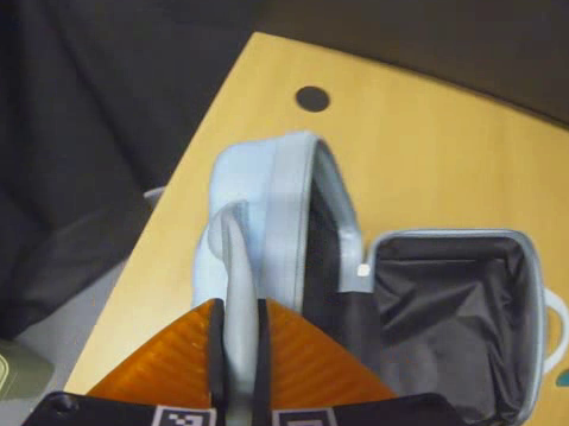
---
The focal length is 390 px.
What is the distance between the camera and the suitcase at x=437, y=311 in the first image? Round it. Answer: 42 centimetres
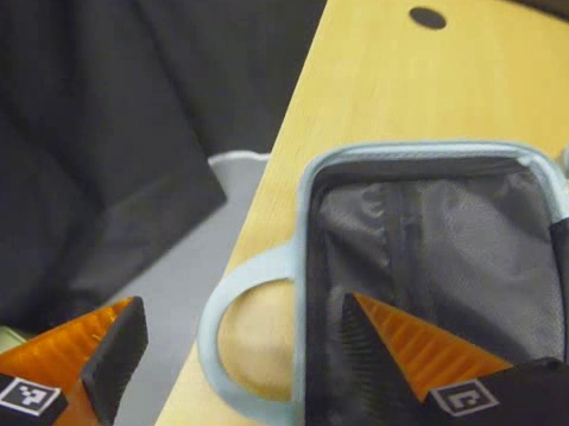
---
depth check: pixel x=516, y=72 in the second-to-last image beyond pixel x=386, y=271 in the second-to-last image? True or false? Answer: True
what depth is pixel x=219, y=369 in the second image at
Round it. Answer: 23 centimetres
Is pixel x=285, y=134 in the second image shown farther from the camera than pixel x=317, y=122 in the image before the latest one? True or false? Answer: False
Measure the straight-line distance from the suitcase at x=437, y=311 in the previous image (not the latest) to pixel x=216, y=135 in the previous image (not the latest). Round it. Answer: 38 centimetres
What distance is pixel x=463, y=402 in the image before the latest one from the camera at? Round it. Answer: 37 centimetres
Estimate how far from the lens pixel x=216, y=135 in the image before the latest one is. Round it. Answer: 50 centimetres
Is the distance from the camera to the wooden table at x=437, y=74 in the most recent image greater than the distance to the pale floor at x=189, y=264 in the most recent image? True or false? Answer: False
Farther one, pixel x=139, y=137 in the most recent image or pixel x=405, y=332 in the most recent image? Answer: Pixel x=139, y=137 in the most recent image
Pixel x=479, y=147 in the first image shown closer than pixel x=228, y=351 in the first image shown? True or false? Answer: False
